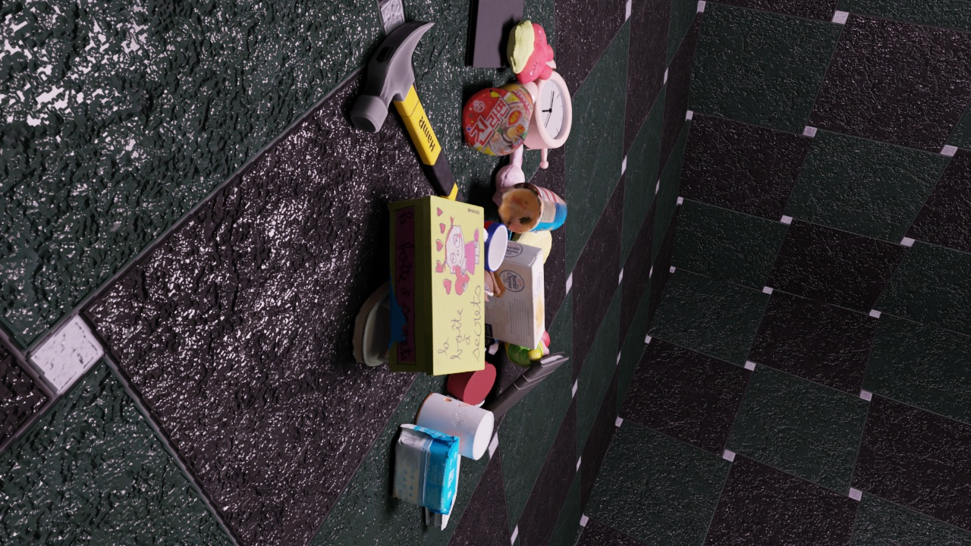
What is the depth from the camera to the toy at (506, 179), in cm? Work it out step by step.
Opposite edges: (521, 145), (498, 205)
Actual size across the line of sight ~ 11.1 cm
Apparent size = sqrt((521 - 498)**2 + (205 - 145)**2) = 64 px
Focal length ~ 700 px
Distance = focal length * actual size / apparent size = 700 * 11.1 / 64 = 121.4 cm
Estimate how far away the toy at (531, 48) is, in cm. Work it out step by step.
Opposite edges: (528, 20), (528, 83)
Actual size across the line of sight ~ 10.0 cm
Apparent size = 83 - 20 = 63 px
Distance = focal length * actual size / apparent size = 700 * 10.0 / 63 = 111.1 cm
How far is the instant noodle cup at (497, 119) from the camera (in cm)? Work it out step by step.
Opposite edges: (497, 87), (497, 156)
Actual size across the line of sight ~ 10.4 cm
Apparent size = 156 - 87 = 69 px
Distance = focal length * actual size / apparent size = 700 * 10.4 / 69 = 105.5 cm
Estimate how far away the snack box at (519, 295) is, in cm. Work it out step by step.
Opposite edges: (514, 241), (514, 344)
Actual size across the line of sight ~ 18.6 cm
Apparent size = 344 - 241 = 103 px
Distance = focal length * actual size / apparent size = 700 * 18.6 / 103 = 126.4 cm
